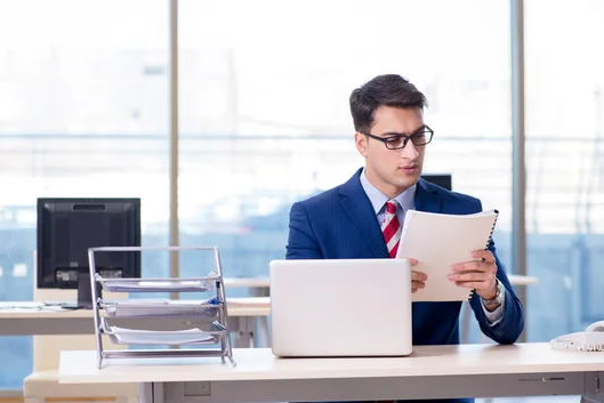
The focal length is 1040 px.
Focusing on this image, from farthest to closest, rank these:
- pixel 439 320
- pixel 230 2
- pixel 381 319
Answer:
pixel 230 2 → pixel 439 320 → pixel 381 319

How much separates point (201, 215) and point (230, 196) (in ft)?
0.64

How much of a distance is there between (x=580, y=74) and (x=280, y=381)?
14.9 feet

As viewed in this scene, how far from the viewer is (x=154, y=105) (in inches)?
236

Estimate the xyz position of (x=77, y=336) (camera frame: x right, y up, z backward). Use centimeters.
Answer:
(-90, -54, -413)

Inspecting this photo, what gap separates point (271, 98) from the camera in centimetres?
608

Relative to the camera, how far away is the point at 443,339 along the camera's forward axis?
264cm

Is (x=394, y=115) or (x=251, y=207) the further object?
(x=251, y=207)

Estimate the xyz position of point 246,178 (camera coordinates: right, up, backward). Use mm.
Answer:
(-327, 133, -6059)

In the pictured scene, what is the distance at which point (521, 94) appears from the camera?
245 inches

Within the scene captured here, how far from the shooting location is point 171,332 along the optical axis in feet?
7.42

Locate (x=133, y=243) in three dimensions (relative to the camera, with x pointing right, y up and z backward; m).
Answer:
(-0.66, -0.16, -4.04)

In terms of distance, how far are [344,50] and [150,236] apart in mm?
1576

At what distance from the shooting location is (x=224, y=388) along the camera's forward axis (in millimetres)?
2182

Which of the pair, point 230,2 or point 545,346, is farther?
point 230,2

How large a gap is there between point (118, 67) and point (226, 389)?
404cm

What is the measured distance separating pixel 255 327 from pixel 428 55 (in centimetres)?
274

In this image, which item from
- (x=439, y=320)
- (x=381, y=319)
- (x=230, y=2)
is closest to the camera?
(x=381, y=319)

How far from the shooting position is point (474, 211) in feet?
8.86

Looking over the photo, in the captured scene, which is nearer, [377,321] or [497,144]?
[377,321]

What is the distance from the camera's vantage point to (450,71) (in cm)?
621

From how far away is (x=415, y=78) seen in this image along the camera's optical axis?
619 centimetres

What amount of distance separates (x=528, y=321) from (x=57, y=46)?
321 cm
